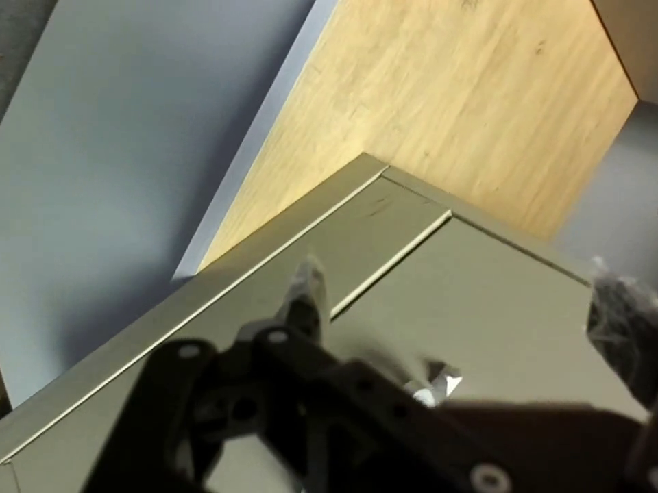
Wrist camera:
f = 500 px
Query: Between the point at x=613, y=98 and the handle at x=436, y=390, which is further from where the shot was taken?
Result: The point at x=613, y=98 is deeper.
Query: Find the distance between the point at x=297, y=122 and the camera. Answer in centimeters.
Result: Close to 43.1 centimeters.
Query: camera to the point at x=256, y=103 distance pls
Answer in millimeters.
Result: Maybe 442 millimeters.
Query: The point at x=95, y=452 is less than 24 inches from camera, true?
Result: Yes.
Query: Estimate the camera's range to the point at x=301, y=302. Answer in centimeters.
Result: Somewhere near 13.4 centimeters.
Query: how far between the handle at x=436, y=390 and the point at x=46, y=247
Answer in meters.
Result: Somewhere around 0.606 meters.
